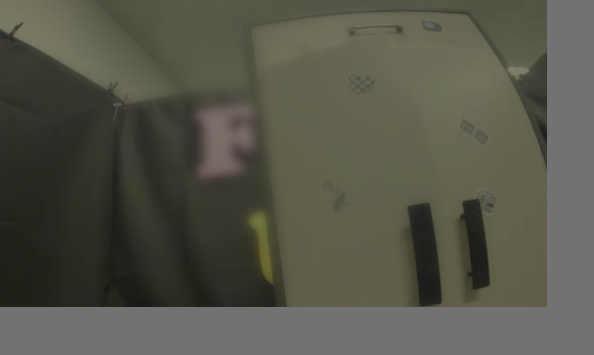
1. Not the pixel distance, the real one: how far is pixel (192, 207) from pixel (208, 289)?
389mm
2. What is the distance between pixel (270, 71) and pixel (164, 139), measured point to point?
852mm
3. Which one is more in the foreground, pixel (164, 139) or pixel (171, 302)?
pixel (171, 302)
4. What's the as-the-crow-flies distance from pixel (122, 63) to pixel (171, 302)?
2482mm
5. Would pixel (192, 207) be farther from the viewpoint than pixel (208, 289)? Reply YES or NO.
YES
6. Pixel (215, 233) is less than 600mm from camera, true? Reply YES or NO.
NO
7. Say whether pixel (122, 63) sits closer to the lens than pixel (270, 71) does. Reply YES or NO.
NO
